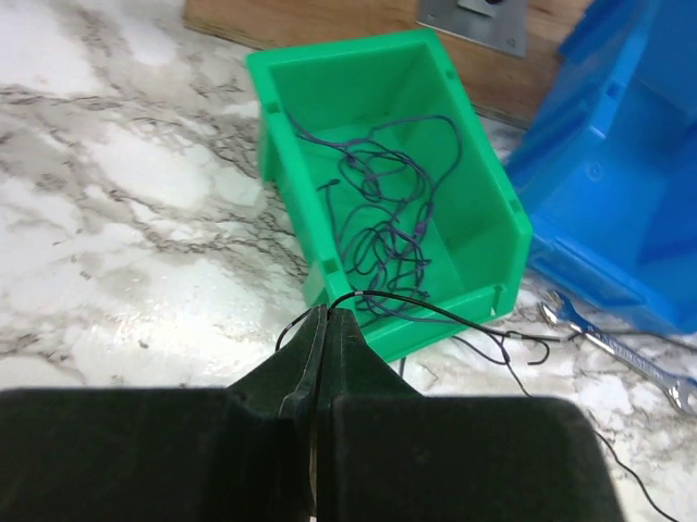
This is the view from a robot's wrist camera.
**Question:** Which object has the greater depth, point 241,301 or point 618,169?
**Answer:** point 618,169

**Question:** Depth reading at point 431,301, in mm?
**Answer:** 291

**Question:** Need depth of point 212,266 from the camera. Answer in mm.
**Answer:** 267

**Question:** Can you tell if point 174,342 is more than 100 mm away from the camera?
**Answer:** Yep

